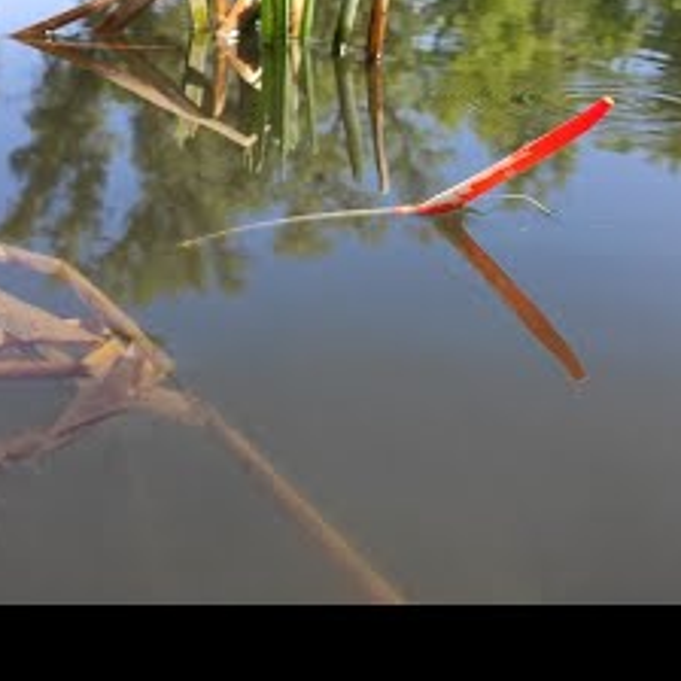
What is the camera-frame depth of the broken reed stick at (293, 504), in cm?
25.4
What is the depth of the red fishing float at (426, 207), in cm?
43.2
